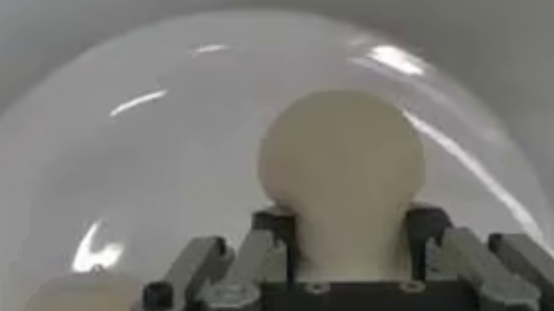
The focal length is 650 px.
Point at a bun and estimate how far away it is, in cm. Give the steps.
Location: (339, 165)
Edges: (262, 185), (422, 185)
Size in the image = 422 - 262 = 160 px
Actual size ≈ 5.5 cm
Distance from the camera = focal length * actual size / size in the image = 650 * 5.5 / 160 = 22.3 cm
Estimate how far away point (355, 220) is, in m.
0.217
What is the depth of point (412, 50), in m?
0.329
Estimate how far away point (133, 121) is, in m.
0.299
